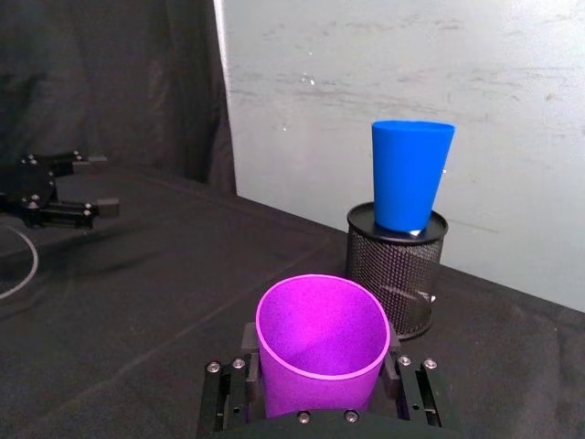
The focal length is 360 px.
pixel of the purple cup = 320,351
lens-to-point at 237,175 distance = 1096 millimeters.
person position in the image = No person visible.
